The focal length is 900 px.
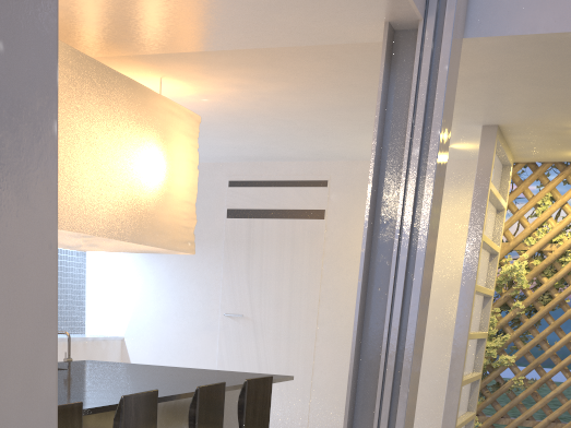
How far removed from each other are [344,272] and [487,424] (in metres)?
0.96

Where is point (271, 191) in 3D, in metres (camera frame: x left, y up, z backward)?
(0.07, 0.09, -4.57)

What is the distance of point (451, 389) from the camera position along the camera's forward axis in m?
3.52

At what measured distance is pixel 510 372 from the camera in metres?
12.1

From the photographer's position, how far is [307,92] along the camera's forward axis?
3209mm

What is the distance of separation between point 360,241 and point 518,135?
35.1 inches

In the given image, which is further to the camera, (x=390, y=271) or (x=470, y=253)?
(x=470, y=253)

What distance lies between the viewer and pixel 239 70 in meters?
2.97

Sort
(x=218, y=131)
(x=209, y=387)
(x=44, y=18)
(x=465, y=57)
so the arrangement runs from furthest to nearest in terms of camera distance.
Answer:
(x=218, y=131) → (x=465, y=57) → (x=209, y=387) → (x=44, y=18)

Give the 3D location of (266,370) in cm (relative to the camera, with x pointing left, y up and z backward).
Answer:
(7, -70, -448)

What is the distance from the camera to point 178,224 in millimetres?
3118

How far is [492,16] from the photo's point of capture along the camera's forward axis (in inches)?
102

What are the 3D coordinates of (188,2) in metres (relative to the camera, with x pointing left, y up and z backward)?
(0.23, 0.43, -2.39)

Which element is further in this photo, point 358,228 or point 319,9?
point 358,228

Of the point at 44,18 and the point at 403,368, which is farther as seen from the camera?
the point at 403,368

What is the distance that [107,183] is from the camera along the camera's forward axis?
2664 mm

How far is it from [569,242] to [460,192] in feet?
1.69

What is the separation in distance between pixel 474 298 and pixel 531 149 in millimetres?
733

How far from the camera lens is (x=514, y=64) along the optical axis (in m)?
2.82

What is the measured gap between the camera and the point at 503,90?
10.2 feet

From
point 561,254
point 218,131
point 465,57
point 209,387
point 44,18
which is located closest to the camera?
point 44,18

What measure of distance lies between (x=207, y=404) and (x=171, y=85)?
1.36 meters

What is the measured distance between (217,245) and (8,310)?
394 cm
